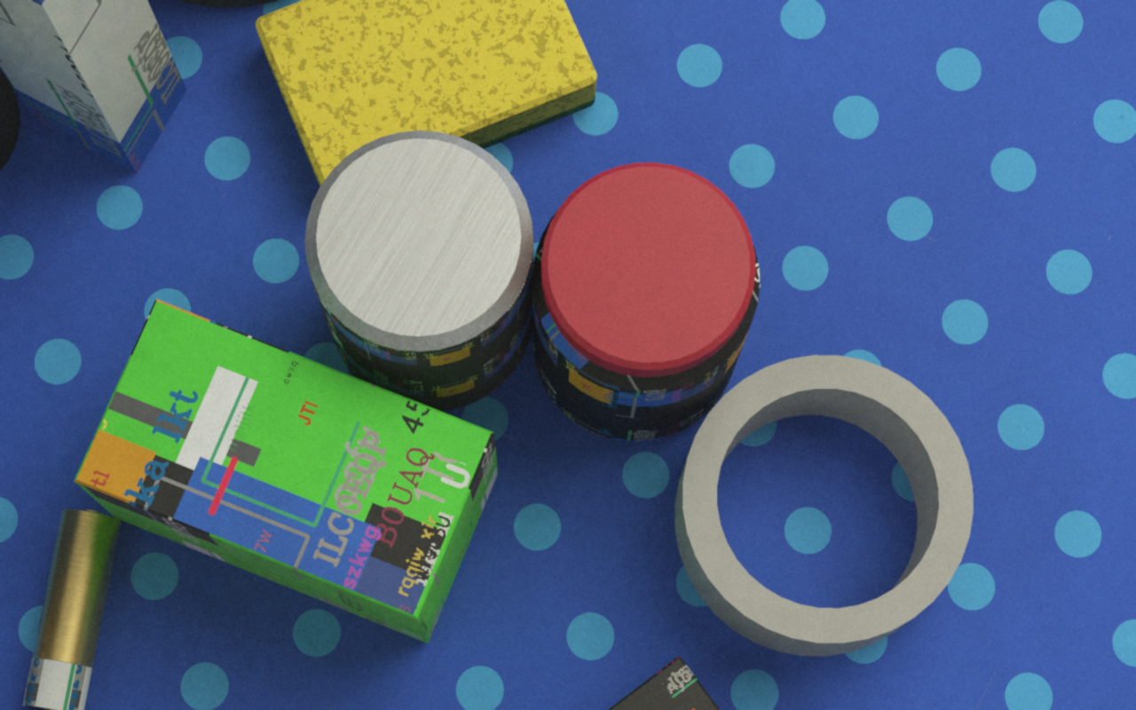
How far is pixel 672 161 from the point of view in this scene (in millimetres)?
903

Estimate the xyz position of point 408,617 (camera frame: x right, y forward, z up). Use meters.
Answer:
(-0.052, 0.789, -0.085)

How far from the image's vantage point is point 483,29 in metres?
0.88

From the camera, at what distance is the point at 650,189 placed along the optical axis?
0.78m

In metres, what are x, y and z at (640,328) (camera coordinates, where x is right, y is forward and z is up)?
(0.023, 0.768, 0.008)

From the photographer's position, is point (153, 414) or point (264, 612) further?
point (264, 612)

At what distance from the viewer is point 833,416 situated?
88.1 cm

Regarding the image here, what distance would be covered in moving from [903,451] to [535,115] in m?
0.18

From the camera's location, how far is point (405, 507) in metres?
0.79

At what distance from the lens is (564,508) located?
87.5 centimetres

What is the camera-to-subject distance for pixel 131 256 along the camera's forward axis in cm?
89.3

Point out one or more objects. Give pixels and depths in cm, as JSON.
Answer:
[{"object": "can", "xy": [424, 267], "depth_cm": 78.0}, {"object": "jar", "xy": [642, 300], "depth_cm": 77.0}]

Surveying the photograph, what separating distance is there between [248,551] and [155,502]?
3.5 cm

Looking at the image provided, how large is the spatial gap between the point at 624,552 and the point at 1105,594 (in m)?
0.17

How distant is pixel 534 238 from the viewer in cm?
89.6

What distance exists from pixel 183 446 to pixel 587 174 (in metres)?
0.20

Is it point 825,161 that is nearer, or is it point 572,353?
point 572,353

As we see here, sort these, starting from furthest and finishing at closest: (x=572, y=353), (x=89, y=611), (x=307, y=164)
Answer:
(x=307, y=164) > (x=89, y=611) > (x=572, y=353)
